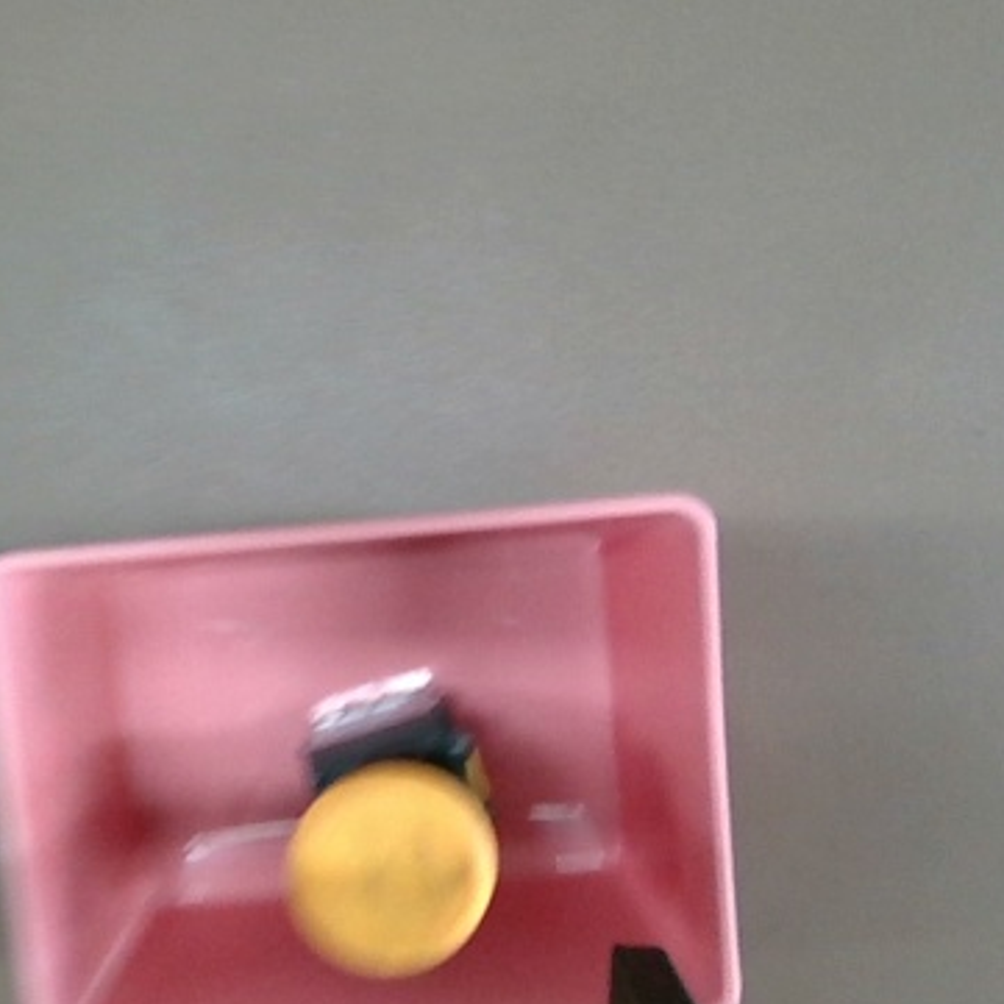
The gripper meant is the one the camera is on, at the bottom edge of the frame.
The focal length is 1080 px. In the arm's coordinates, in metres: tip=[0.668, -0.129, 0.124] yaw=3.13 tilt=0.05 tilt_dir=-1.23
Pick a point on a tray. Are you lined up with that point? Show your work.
Tray: at (76, 774)
Where the gripper would land: (317, 886)
Error right in the image ≈ -0.057 m
Error up in the image ≈ 0.010 m
Image right, in the arm's axes = (cos(yaw), sin(yaw)) = (cos(3.13), sin(3.13)) = (-1.000, 0.012)
Image up, in the arm's axes = (-sin(yaw), cos(yaw)) = (-0.012, -1.000)
Move = error right × image right + error up × image up = -0.057 × (-1.000, 0.012) + 0.010 × (-0.012, -1.000) = (0.057, -0.011) m
Goal = tip + move = (0.668, -0.129) + (0.057, -0.011) = (0.725, -0.140) m
Length of the move = √(0.057² + (-0.011)²) = 0.058 m
Lined up (within 0.02 m)? 0.058 ≥ 0.02, so no
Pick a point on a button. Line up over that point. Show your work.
Button: at (390, 869)
Where the gripper would land: (317, 886)
Error right in the image ≈ 0.014 m
Error up in the image ≈ 0.003 m
Image right, in the arm's axes = (cos(yaw), sin(yaw)) = (cos(3.13), sin(3.13)) = (-1.000, 0.012)
Image up, in the arm's axes = (-sin(yaw), cos(yaw)) = (-0.012, -1.000)
Move = error right × image right + error up × image up = 0.014 × (-1.000, 0.012) + 0.003 × (-0.012, -1.000) = (-0.014, -0.003) m
Goal = tip + move = (0.668, -0.129) + (-0.014, -0.003) = (0.654, -0.132) m
Length of the move = √((-0.014)² + (-0.003)²) = 0.014 m
Lined up already (within 0.02 m)? 0.014 < 0.02, so yes
